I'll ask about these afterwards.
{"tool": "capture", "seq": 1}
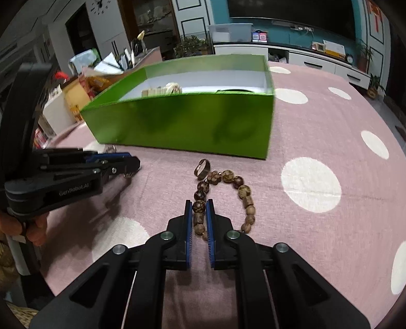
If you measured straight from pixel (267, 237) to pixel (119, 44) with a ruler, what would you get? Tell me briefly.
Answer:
3064 mm
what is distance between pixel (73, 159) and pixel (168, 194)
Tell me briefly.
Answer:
Best guess: 119 mm.
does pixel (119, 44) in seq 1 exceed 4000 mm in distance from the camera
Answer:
no
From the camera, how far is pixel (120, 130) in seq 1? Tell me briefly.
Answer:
Around 194 mm.
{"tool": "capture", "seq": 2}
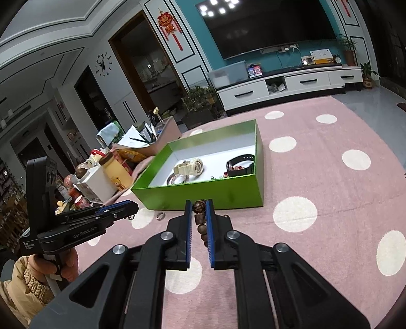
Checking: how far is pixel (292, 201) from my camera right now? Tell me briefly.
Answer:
229 mm or so.
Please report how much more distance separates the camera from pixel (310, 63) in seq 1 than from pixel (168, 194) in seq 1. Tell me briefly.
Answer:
Approximately 1021 mm.
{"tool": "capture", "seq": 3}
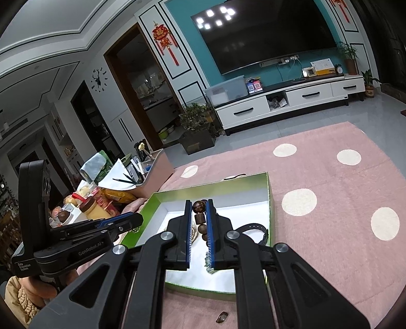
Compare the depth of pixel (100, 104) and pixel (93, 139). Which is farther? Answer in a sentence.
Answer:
Pixel (93, 139) is further away.
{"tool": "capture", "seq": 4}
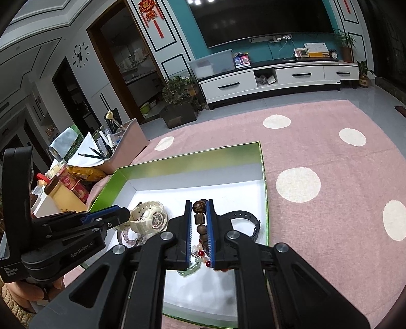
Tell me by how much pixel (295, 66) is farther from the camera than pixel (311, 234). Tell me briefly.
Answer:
Approximately 1068 mm.
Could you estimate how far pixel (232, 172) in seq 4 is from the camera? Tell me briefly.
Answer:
Roughly 242 mm.
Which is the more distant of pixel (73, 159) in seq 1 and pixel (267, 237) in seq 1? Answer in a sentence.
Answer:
Pixel (73, 159) in seq 1 is deeper.
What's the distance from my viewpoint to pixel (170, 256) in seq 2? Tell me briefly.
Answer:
About 66 mm from the camera.
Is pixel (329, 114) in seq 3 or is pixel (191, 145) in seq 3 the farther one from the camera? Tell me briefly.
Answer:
Looks like pixel (191, 145) in seq 3.
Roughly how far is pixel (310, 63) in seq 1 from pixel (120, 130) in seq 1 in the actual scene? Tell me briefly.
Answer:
1935 mm or so.
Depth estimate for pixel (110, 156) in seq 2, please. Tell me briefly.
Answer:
Approximately 476 mm.
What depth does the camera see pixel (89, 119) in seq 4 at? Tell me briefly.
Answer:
Approximately 3042 mm.
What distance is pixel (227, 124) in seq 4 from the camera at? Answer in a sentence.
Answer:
It's about 418 mm away.
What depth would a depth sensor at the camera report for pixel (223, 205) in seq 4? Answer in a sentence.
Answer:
I'd estimate 232 mm.
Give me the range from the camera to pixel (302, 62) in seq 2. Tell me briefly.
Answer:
Approximately 1414 mm.
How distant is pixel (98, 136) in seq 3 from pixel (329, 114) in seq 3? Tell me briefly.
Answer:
About 4514 mm apart.
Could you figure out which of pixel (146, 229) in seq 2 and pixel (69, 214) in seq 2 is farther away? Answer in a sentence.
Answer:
Pixel (146, 229) in seq 2 lies farther out.
